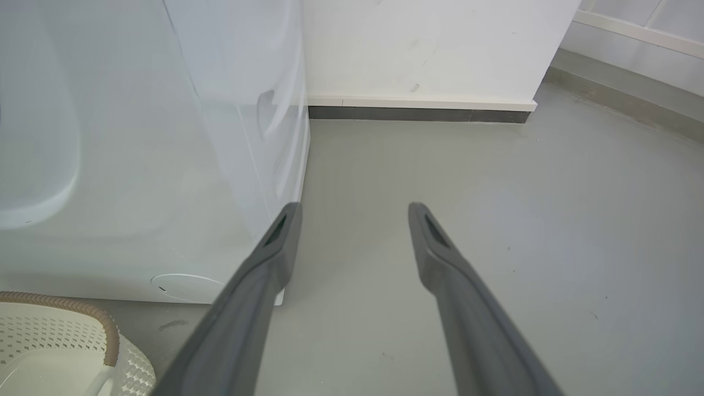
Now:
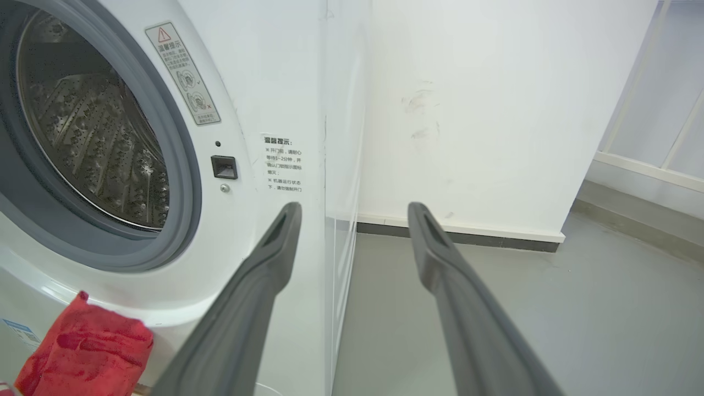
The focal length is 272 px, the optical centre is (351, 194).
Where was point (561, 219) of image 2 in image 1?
[533, 87]
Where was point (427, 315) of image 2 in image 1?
[389, 194]
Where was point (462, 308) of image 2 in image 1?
on the gripper
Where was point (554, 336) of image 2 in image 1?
[517, 202]
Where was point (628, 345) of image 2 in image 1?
[589, 205]
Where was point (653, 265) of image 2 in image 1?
[619, 131]
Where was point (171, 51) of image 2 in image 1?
out of view
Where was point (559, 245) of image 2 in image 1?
[529, 114]
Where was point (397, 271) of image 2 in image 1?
[358, 155]
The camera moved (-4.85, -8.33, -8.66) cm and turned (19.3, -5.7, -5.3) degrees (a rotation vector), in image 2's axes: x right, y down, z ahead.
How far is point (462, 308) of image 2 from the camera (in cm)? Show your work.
In image 1: it moves with the camera, so can't triangulate
Depth by eye: about 7.0 cm
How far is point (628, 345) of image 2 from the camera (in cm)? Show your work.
In image 1: (589, 205)
Lens distortion: too large to triangulate
Depth by eye: about 61.0 cm
